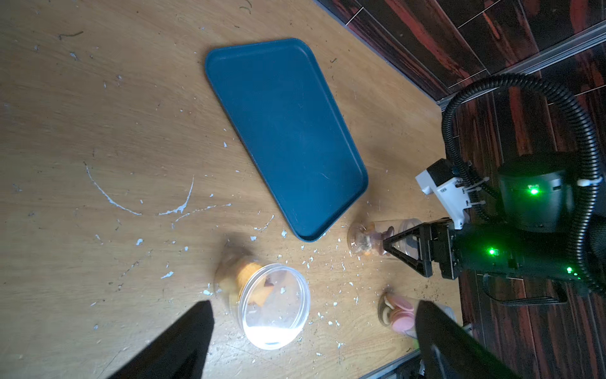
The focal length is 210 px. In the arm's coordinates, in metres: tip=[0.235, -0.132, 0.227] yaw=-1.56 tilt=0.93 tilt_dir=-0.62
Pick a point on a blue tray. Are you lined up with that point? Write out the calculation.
Blue tray: at (268, 82)
Where the gripper would land if lowered straight down: (202, 270)
Error right in the picture ≈ 0.071 m
Error up in the picture ≈ 0.281 m
Picture right, in the arm's axes = (cos(yaw), sin(yaw)) = (cos(-1.56), sin(-1.56)) = (0.011, -1.000)
Picture up, in the arm's axes = (-sin(yaw), cos(yaw)) = (1.000, 0.011)
Move = error right × picture right + error up × picture up = 0.071 × (0.011, -1.000) + 0.281 × (1.000, 0.011) = (0.282, -0.068) m
New position = tip + move = (0.235, -0.132) + (0.282, -0.068) = (0.517, -0.200) m
Distance to move = √(0.282² + (-0.068)²) = 0.290 m
Lined up (within 0.02 m)? 0.290 ≥ 0.02, so no
